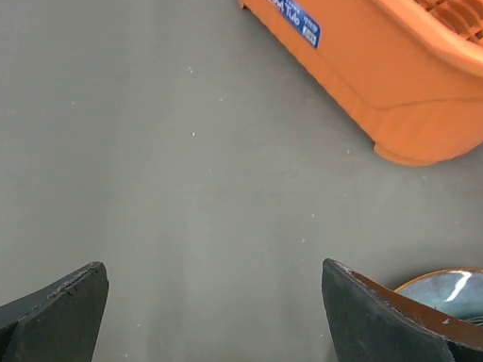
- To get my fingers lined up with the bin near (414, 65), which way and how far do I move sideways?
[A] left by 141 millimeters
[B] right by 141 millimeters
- B
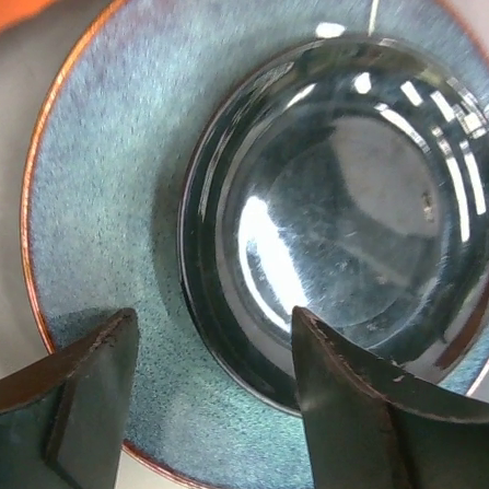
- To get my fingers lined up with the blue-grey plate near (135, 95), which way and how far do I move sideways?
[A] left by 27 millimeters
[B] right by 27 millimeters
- A
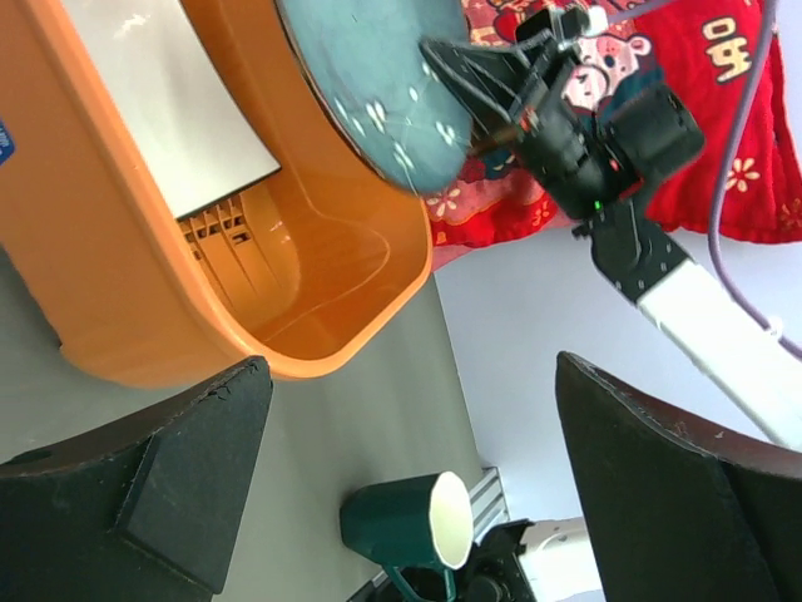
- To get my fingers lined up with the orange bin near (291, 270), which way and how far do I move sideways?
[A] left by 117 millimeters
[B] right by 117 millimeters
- A
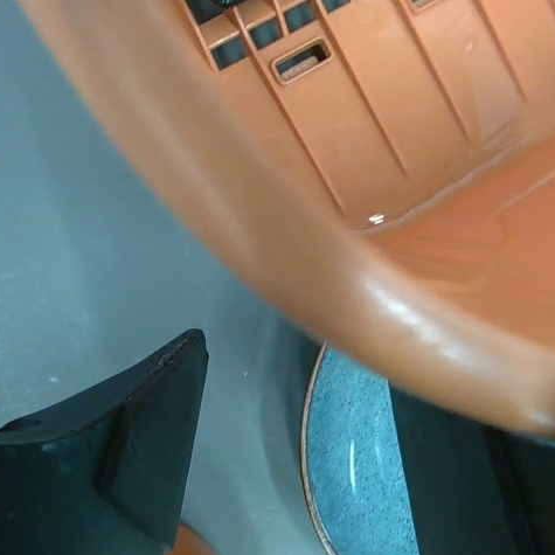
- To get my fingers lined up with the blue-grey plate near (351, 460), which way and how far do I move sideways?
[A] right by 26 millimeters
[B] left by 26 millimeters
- A
